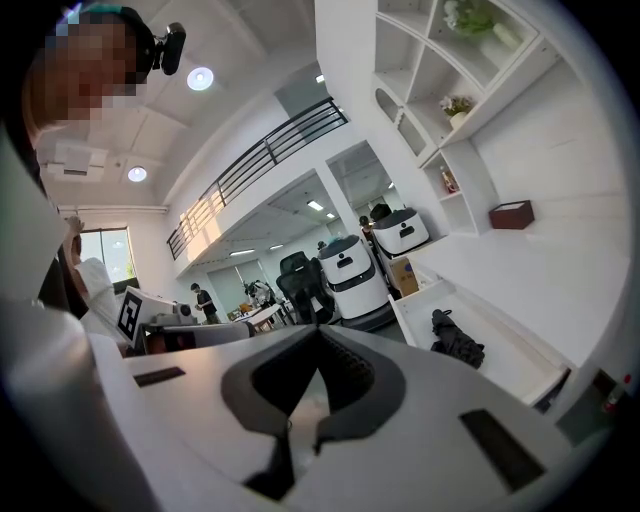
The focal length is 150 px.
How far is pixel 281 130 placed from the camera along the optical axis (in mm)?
2595

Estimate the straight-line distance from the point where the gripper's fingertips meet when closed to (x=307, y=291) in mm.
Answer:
1576

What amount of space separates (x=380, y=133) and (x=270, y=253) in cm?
419.4

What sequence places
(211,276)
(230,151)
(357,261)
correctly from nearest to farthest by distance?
(357,261) → (230,151) → (211,276)

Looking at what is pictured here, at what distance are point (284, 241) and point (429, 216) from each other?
12.066ft

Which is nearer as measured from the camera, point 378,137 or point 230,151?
point 378,137

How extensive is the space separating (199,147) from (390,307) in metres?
5.434

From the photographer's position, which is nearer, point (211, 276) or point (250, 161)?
point (250, 161)

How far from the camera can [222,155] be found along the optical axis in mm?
2984

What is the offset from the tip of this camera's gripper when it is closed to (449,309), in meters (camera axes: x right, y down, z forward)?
(0.511, 0.172, 0.357)

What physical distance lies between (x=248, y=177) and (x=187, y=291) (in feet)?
13.074

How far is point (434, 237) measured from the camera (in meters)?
1.603

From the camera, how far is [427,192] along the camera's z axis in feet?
4.327

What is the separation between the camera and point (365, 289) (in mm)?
1504

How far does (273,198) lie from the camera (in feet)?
9.238

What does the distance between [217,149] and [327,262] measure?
410.4 centimetres

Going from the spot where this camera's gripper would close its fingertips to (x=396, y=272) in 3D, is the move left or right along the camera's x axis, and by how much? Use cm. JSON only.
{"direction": "right", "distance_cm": 67.4}

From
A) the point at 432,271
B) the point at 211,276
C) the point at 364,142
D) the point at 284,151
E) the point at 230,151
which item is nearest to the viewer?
the point at 432,271

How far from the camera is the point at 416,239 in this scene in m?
1.429

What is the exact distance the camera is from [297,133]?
2514 mm

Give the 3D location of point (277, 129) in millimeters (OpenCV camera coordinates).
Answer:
(-896, -2557, 2578)

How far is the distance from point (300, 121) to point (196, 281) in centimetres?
533.5

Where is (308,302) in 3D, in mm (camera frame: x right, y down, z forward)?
(-129, 543, 1574)

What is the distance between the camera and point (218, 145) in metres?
2.968

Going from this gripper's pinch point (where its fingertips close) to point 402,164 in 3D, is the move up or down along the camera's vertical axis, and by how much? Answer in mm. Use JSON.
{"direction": "up", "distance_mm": 1090}

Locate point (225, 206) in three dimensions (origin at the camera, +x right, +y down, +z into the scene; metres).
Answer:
(-2.063, -0.991, 2.896)

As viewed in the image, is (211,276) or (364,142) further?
(211,276)
